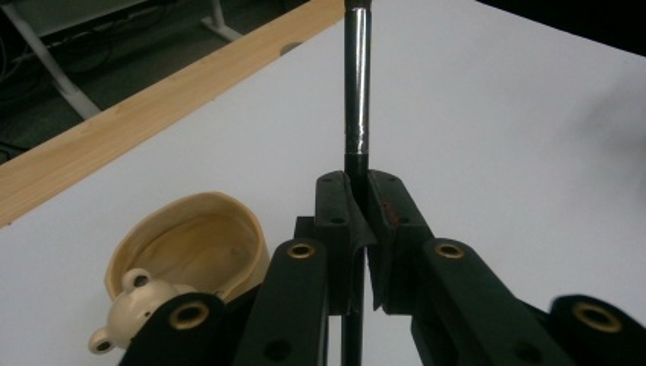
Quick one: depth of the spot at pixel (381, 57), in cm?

39.8 cm

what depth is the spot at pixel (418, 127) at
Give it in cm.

32.8 cm

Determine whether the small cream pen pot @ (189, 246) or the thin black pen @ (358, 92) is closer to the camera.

the thin black pen

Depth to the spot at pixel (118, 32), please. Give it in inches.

66.9 in

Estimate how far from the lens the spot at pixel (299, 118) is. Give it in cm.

33.5 cm

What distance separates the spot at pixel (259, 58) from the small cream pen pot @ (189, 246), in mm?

299 mm

